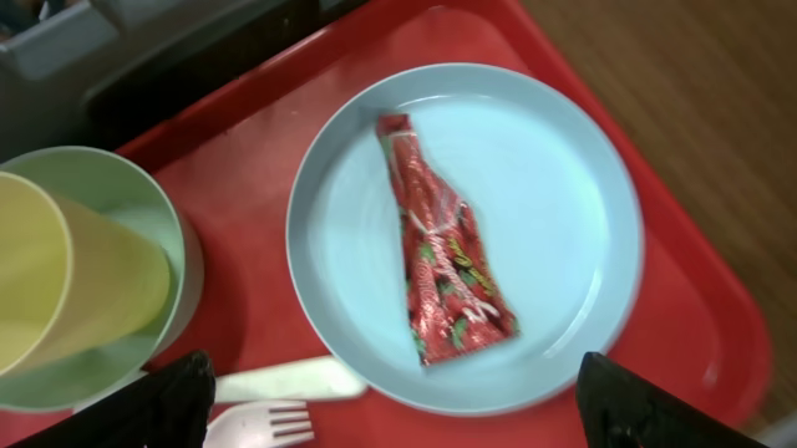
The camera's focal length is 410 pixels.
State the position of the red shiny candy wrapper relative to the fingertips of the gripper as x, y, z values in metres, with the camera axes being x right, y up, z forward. (0.036, -0.015, 0.116)
